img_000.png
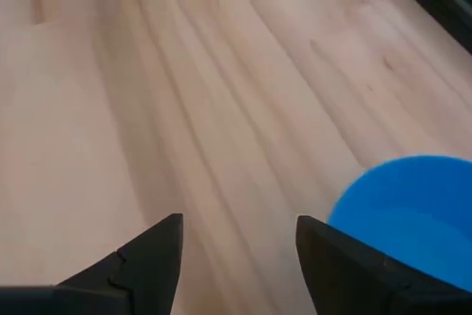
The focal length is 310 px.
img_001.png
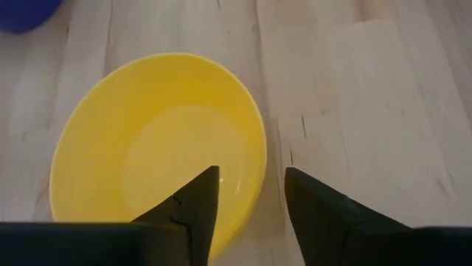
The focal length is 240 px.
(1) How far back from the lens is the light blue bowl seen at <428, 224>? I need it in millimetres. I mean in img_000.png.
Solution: around 178 mm
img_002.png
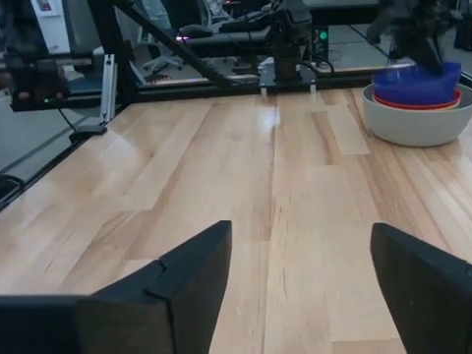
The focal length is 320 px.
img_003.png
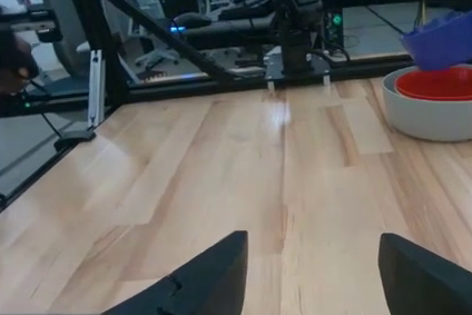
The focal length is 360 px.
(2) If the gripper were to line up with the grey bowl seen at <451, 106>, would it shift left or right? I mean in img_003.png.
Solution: right
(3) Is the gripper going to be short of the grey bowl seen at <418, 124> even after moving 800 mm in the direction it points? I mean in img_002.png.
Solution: no
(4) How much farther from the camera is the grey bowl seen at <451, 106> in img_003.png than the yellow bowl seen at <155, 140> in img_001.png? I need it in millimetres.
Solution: 243 mm
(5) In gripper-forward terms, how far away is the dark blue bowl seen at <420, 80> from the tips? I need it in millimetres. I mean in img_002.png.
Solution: around 353 mm
